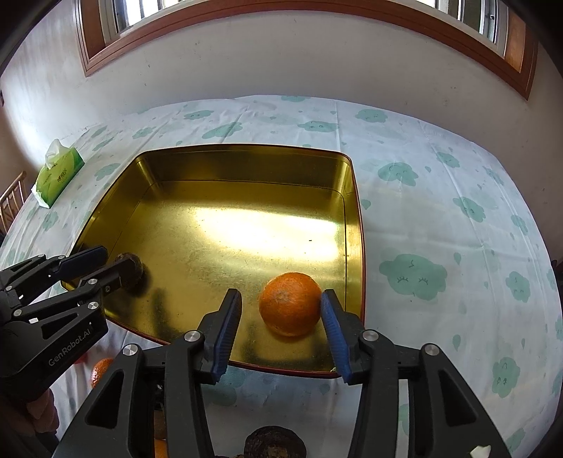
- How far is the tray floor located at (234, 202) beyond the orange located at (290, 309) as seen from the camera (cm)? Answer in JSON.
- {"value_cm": 10.0}
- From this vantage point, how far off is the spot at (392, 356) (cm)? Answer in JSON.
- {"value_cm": 6.1}
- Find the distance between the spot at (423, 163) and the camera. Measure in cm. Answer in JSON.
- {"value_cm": 25.9}
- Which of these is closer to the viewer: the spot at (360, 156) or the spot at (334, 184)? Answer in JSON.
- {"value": "spot at (334, 184)"}
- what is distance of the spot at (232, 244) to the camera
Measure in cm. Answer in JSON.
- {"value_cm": 18.7}
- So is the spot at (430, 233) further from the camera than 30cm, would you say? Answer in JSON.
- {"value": false}
